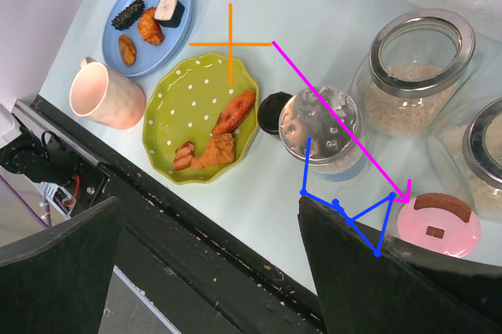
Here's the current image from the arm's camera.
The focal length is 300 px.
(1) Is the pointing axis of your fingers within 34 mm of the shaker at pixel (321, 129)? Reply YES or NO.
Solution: NO
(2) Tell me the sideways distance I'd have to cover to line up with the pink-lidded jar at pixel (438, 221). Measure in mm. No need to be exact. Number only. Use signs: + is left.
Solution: -156
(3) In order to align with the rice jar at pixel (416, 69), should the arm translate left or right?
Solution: right
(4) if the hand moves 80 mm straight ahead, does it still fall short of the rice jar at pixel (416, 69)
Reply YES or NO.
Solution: YES
